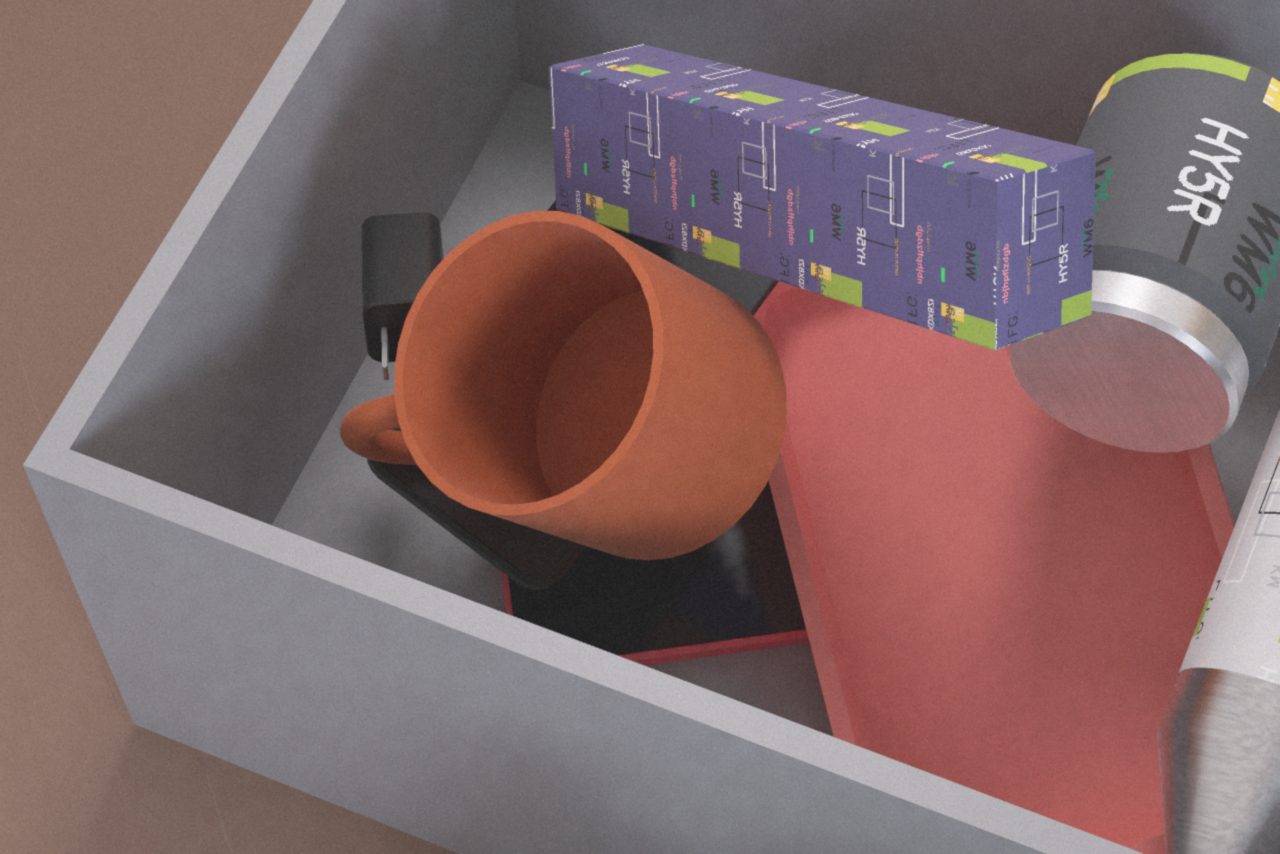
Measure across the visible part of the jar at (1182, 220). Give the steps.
Real span ≈ 11.8 cm
Endpoints: (1106, 443), (1238, 61)
Apparent span = sqrt((1238 - 1106)^2 + (443 - 61)^2) = 404 px
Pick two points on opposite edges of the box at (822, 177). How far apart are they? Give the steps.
Real span ≈ 6.0 cm
Endpoints: (797, 286), (843, 91)
Apparent span = sqrt((843 - 797)^2 + (286 - 91)^2) = 200 px
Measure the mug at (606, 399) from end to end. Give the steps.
Real span ≈ 11.5 cm
Endpoints: (411, 307), (769, 476)
Apparent span = sqrt((769 - 411)^2 + (476 - 307)^2) = 396 px
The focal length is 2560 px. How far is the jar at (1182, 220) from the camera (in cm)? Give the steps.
Distance from the camera = focal length * real span / apparent span = 2560 * 11.8 / 404 = 74.8 cm
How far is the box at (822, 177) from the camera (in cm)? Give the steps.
Distance from the camera = focal length * real span / apparent span = 2560 * 6.0 / 200 = 76.8 cm
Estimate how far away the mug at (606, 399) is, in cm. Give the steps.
Distance from the camera = focal length * real span / apparent span = 2560 * 11.5 / 396 = 74.3 cm
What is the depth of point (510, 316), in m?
0.762
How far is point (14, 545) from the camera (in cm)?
87.7
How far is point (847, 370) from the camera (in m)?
0.853
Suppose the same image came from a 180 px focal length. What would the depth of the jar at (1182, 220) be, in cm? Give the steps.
Distance from the camera = focal length * real span / apparent span = 180 * 11.8 / 404 = 5.3 cm
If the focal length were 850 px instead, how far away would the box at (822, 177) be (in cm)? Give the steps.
Distance from the camera = focal length * real span / apparent span = 850 * 6.0 / 200 = 25.5 cm
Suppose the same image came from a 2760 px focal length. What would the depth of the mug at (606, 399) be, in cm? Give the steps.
Distance from the camera = focal length * real span / apparent span = 2760 * 11.5 / 396 = 80.2 cm
